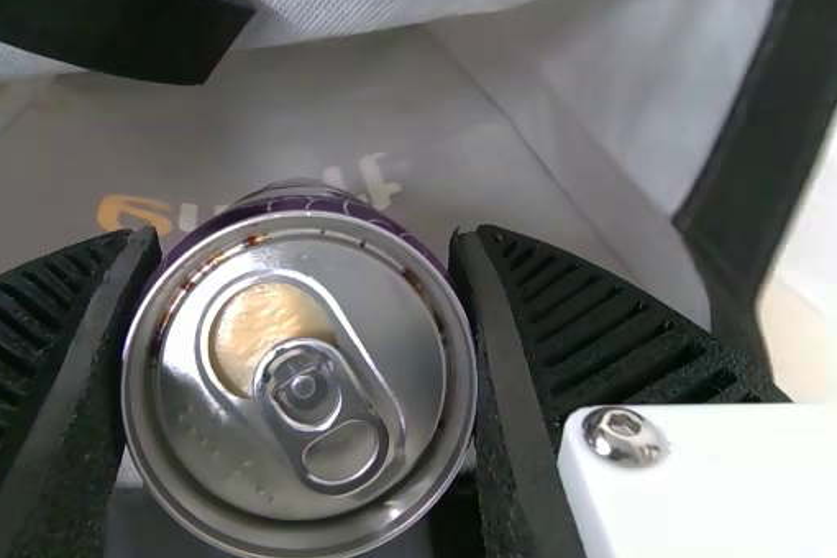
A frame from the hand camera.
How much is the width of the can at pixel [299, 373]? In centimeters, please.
5.5 cm
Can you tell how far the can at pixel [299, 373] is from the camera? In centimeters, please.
9.6 cm
